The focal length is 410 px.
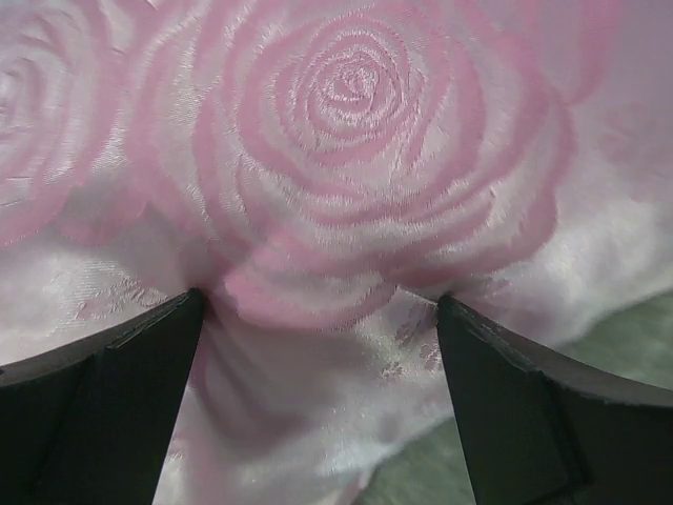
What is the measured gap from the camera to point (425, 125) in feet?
0.466

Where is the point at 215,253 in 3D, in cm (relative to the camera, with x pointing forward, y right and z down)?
(15.2, -4.4, -0.1)

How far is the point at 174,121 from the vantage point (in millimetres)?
150

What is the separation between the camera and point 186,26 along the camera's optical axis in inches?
5.95

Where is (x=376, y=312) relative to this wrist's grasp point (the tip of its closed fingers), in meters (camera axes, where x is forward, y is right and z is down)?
(0.000, 0.021, 0.003)

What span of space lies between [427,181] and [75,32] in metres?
0.147

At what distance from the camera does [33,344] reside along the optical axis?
0.154 metres

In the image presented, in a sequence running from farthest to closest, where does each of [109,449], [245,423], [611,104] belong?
1. [245,423]
2. [611,104]
3. [109,449]

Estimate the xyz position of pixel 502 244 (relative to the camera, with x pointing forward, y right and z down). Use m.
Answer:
(0.141, 0.057, -0.004)

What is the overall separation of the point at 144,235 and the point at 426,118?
0.363 feet

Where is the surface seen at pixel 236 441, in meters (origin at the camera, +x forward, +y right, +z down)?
(0.164, -0.040, 0.075)

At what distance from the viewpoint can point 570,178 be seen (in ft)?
0.461

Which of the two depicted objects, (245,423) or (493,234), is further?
(245,423)

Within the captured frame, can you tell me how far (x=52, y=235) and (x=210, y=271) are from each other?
6.3 centimetres

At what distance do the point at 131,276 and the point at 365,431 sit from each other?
0.110 m

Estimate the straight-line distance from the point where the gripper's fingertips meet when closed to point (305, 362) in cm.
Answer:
2.4

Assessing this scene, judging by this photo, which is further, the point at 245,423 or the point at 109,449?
the point at 245,423

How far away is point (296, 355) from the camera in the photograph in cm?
15.5

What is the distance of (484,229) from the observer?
14.1 cm

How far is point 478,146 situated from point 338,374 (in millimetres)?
97

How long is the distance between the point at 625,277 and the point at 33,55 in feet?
0.780

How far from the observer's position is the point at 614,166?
13.9 centimetres

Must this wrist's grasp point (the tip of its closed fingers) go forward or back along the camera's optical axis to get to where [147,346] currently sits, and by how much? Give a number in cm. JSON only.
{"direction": "back", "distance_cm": 4.1}

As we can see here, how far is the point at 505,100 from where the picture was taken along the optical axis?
140 millimetres

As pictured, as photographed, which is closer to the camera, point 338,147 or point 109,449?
point 109,449

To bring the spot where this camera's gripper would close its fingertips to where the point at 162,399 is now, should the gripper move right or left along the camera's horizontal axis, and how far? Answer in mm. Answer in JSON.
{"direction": "left", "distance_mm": 44}

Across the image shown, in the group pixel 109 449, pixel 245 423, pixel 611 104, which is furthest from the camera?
pixel 245 423
